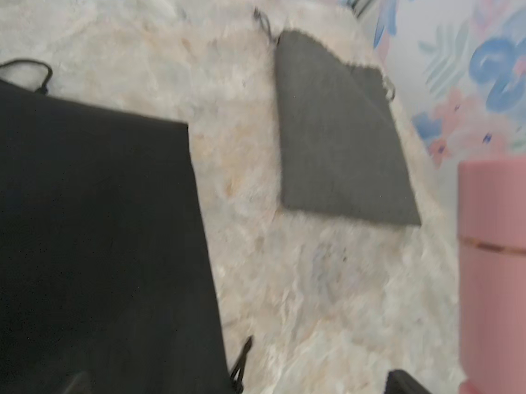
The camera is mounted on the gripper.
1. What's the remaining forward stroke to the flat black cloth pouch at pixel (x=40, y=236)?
Roughly 12.6 cm.
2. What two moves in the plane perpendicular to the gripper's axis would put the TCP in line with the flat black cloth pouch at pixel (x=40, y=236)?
The gripper should go 13.9 cm left and 3.0 cm down.
